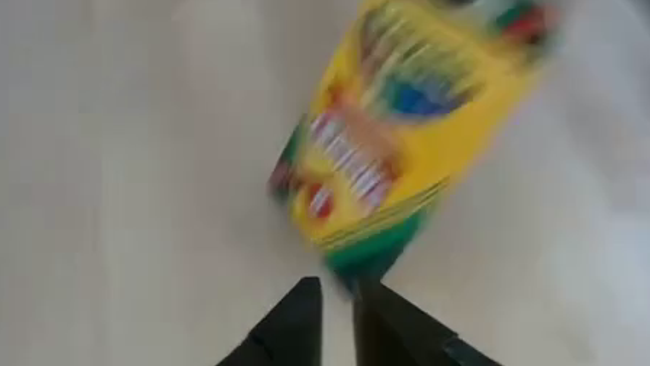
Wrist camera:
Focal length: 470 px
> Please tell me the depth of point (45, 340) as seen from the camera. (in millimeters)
Its depth is about 171 mm.
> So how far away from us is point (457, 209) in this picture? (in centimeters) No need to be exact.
It's 22 cm away.
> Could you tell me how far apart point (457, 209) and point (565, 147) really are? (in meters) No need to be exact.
Roughly 0.07 m.
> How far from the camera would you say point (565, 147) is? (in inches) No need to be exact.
It's 9 in away.
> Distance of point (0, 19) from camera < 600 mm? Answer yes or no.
yes
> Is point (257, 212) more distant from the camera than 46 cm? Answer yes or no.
no
